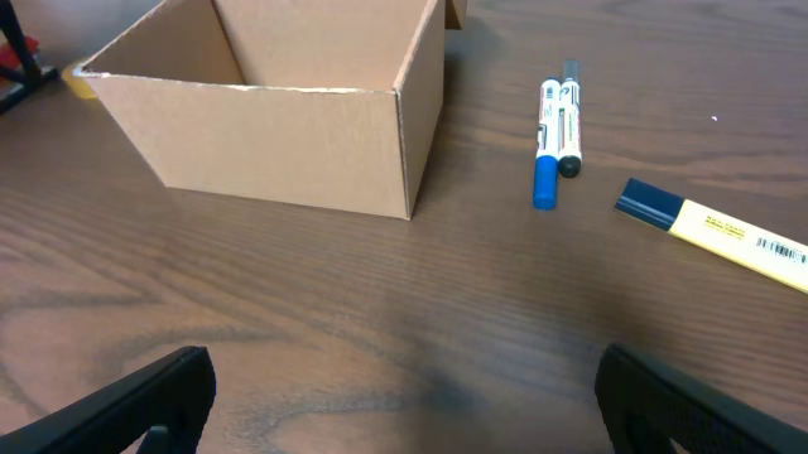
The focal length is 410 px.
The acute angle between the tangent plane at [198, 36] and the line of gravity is 1 deg.
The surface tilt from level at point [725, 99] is 0 deg.
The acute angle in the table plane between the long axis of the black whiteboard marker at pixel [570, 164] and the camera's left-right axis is 76 deg.
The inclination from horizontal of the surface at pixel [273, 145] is 86 deg.
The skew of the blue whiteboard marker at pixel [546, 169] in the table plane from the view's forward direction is 19 deg.
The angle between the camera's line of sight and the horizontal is 51 deg.
